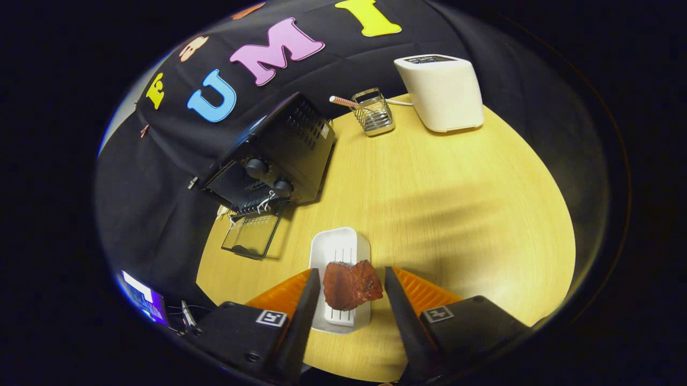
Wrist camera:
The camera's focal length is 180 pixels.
Operator: How far back from the lens is the white toaster at pixel (441, 92)? Measure in metres. Just the number.
Robot: 0.197
Operator: What's the distance between the white tray at pixel (338, 252) and the black toaster oven at pixel (273, 155)? Measure in metres. Just the number.
Robot: 0.198
Operator: If you measured straight from the white toaster at pixel (441, 92) to the surface at (276, 94) with a ruler, what would you get? Measure in metres. Just the number.
Robot: 0.678
Operator: What's the as-the-crow-flies distance from the surface at (323, 219) to the surface at (440, 201)? Measure in metres. Just the number.
Robot: 0.204
